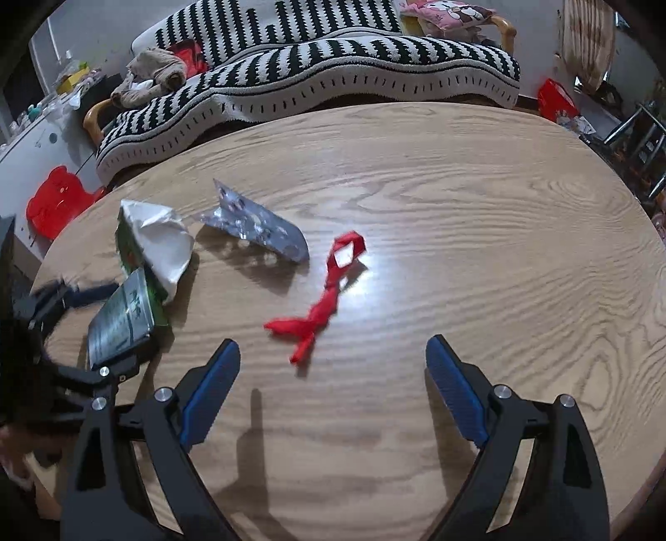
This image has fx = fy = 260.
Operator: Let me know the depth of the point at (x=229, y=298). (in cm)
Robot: 16.1 centimetres
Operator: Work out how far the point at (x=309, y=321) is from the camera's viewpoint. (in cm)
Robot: 13.9 centimetres
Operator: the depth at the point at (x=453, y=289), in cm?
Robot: 14.3 centimetres
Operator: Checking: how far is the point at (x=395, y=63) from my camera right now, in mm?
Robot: 533 millimetres
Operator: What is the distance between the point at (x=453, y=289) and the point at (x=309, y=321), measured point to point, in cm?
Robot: 8.7 centimetres
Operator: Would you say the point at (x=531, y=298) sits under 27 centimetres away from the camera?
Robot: Yep
